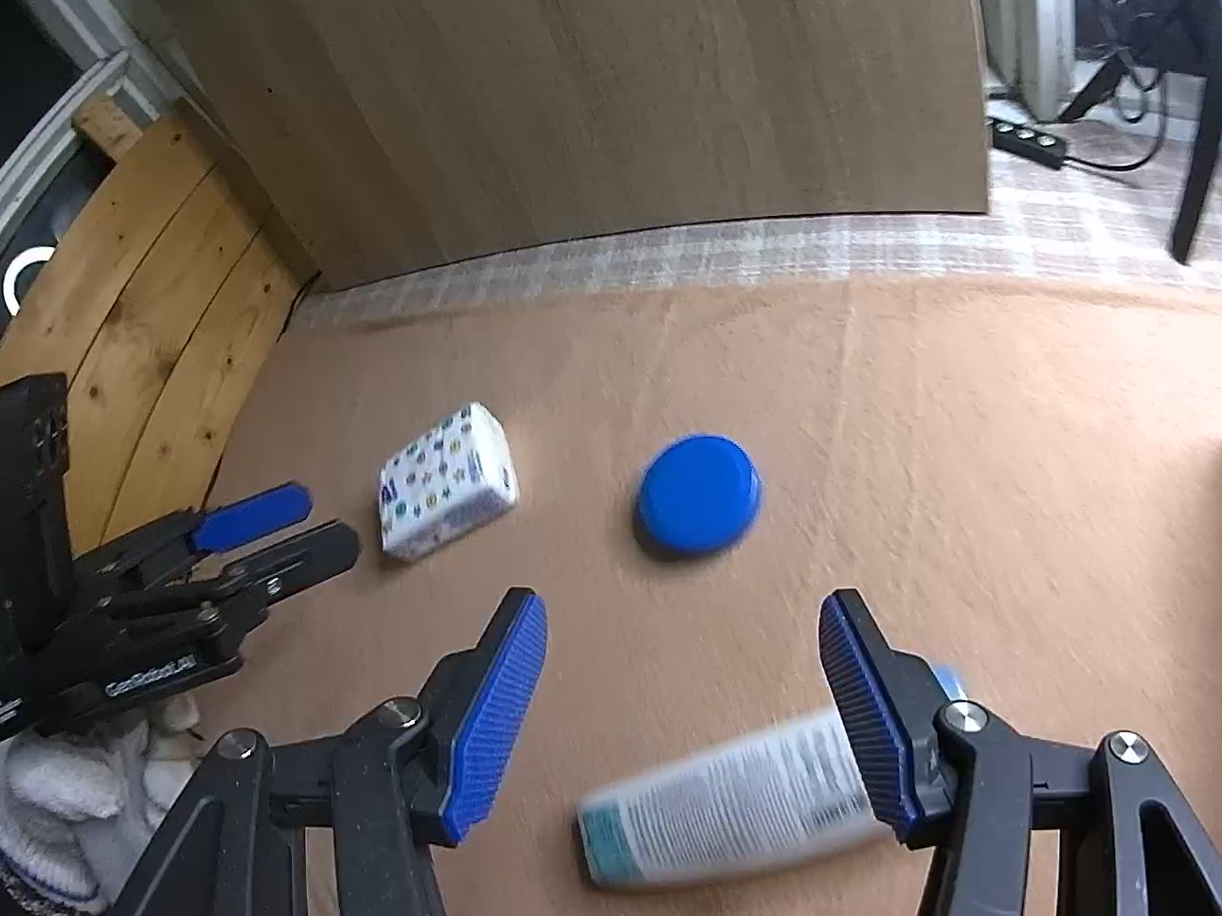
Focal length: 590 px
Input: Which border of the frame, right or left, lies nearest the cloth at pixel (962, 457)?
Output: right
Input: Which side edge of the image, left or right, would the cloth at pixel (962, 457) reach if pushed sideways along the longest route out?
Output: left
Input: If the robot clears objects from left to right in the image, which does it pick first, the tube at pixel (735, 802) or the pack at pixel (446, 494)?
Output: the pack
